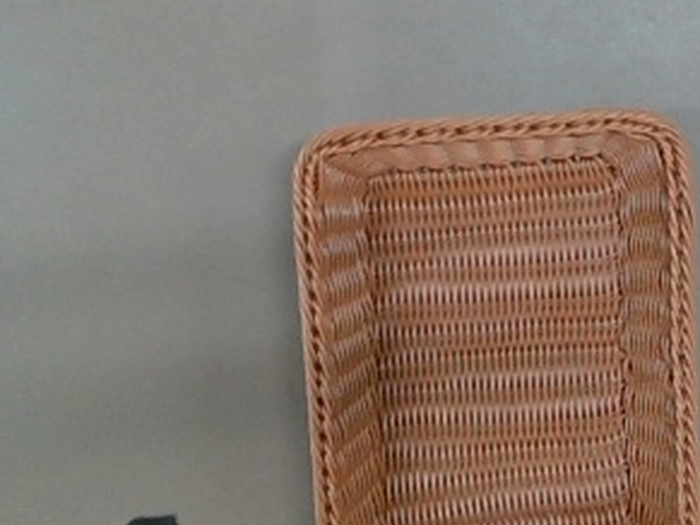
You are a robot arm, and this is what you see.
In terms of depth, which comes first from the camera: point x=318, y=254 or point x=10, y=506?
Answer:
point x=318, y=254
In terms of depth, which comes first from the camera: point x=208, y=420 or point x=665, y=350?
Answer:
point x=665, y=350
Estimate the camera's range to point x=412, y=408. Report lengths in centimetres. Roughly is fine.
Answer:
65 cm
From this vantage point, how far off is point x=542, y=343? Report lengths in centimetres. Roughly is fine.
Answer:
63 cm
